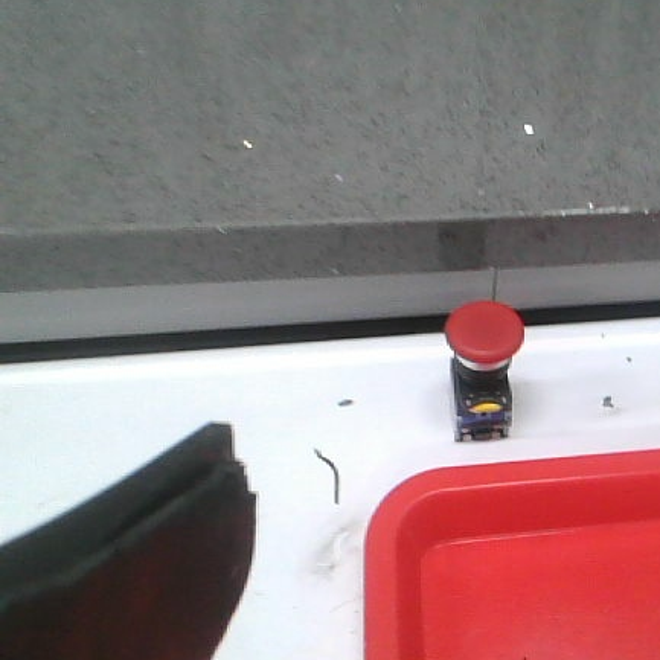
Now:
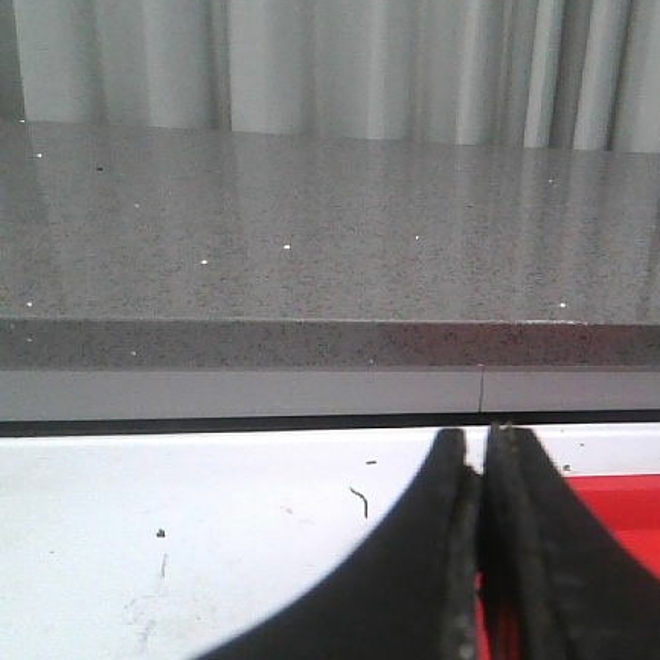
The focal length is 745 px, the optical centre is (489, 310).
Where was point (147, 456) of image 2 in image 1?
[48, 405]
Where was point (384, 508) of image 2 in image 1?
[362, 488]
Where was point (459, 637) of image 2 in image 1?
on the gripper
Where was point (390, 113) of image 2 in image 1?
out of view
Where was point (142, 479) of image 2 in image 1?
[42, 447]
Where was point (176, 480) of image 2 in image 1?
[86, 448]
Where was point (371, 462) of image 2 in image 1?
[345, 403]
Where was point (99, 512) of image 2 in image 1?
out of view
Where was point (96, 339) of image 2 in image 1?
out of view
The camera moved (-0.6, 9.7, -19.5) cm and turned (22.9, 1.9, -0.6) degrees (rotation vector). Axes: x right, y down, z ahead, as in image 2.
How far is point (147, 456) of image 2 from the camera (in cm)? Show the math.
Match in image 1: (48, 405)
Lens distortion: small
Corrected for the turn = (48, 405) rotated by (-22.9, -1.9, 0.6) degrees = (-58, 744)
Disparity in y = 744 - 456 = 288 px
Pixels from centre = 744 - 310 = 434 px
Depth = (focal length * move down - pixels from centre * move ahead) / disparity = (745 * 9.7 - 434 * (-19.5)) / 288 = (7226.5 - (-8463)) / 288 = 15689.5 / 288 = 54.5 cm
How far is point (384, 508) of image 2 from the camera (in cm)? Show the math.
Match in image 1: (362, 488)
Lens distortion: small
Corrected for the turn = (362, 488) rotated by (-22.9, -1.9, 0.6) degrees = (303, 859)
Disparity in y = 859 - 508 = 351 px
Pixels from centre = 859 - 310 = 549 px
Depth = (focal length * move down - pixels from centre * move ahead) / disparity = (745 * 9.7 - 549 * (-19.5)) / 351 = (7226.5 - (-10705.5)) / 351 = 17932 / 351 = 51.1 cm
